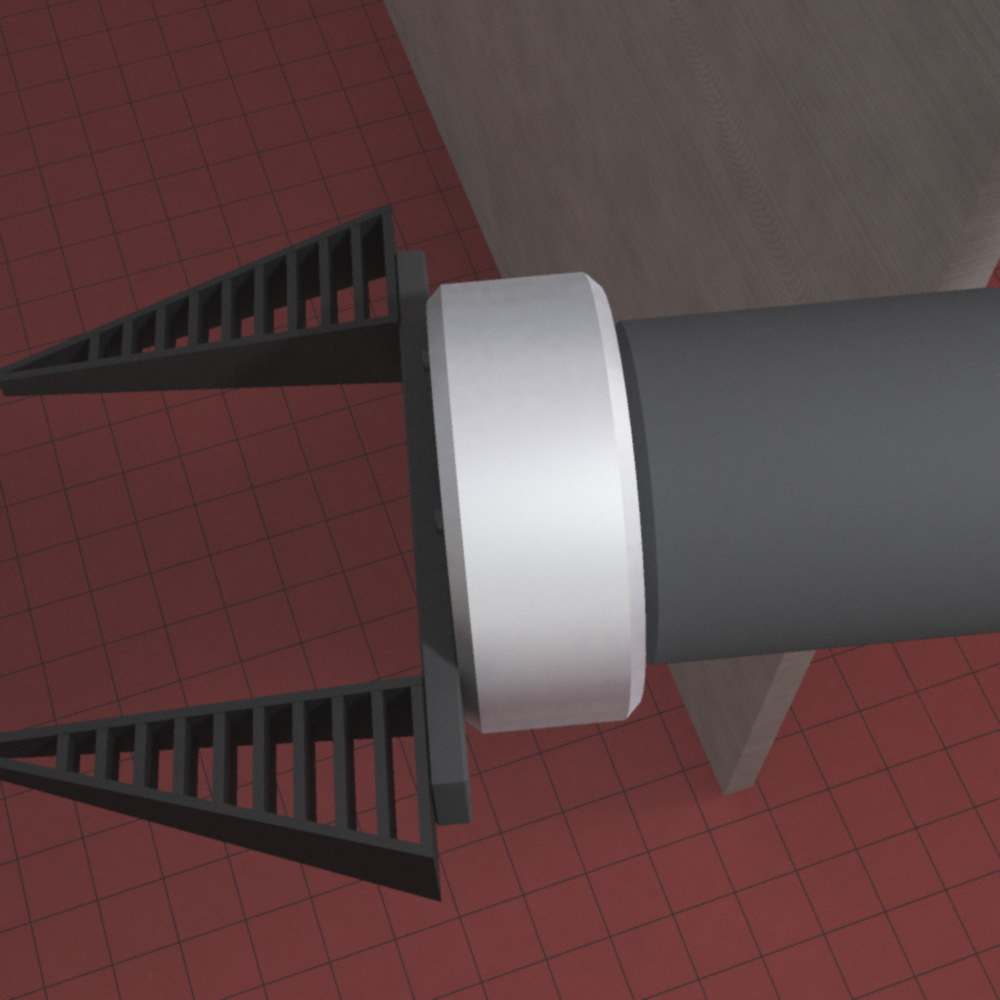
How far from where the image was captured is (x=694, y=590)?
0.263m

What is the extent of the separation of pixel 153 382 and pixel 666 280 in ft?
1.804

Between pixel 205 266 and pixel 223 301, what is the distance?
3.078 feet

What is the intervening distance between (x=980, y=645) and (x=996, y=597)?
0.851 metres

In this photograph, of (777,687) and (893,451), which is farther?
(777,687)

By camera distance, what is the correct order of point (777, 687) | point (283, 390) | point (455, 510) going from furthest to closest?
point (283, 390) > point (777, 687) > point (455, 510)

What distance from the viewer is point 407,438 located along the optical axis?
0.288 m

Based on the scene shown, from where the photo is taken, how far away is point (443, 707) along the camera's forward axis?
0.257 meters

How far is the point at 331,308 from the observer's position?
310 millimetres

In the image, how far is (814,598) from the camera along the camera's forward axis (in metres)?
0.266

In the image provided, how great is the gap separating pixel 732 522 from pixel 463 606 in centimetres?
4.5

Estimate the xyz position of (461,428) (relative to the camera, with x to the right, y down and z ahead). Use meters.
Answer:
(-0.006, -0.011, 0.250)

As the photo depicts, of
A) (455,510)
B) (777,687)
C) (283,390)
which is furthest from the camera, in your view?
(283,390)

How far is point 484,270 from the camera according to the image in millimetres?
1224

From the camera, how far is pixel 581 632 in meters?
0.255

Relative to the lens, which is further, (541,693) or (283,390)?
(283,390)

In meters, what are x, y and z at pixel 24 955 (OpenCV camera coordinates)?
(-0.289, 0.277, 0.979)

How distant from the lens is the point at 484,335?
0.260 m

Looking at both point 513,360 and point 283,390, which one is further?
point 283,390

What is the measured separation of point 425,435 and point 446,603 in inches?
1.40

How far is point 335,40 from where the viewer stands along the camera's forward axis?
133.3 cm

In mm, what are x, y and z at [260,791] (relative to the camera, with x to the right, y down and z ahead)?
(-37, 45, 251)

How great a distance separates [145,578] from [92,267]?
0.883ft
